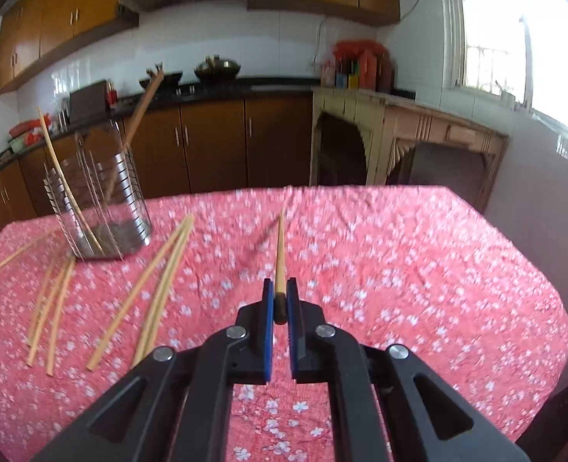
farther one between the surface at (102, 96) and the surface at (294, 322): The surface at (102, 96)
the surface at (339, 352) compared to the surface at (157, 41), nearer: The surface at (339, 352)
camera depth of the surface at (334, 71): 60.2 inches
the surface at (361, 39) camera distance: 57.8 inches
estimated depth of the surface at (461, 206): 16.7 inches
